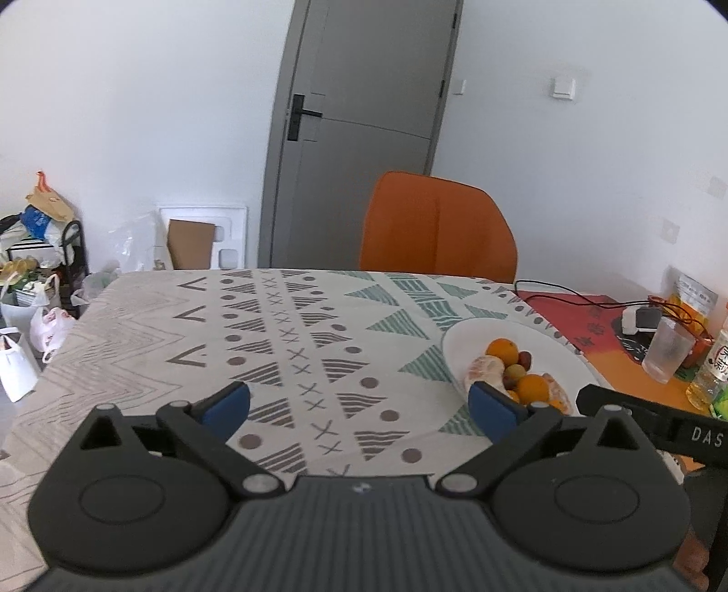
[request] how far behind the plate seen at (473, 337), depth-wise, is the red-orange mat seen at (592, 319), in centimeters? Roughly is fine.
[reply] 22 cm
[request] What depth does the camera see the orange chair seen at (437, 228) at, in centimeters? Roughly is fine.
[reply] 89 cm
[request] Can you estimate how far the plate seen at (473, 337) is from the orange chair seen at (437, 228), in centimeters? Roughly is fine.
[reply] 55 cm
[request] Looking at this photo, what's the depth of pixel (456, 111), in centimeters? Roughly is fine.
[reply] 151 cm
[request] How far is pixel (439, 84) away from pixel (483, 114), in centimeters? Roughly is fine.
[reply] 42 cm
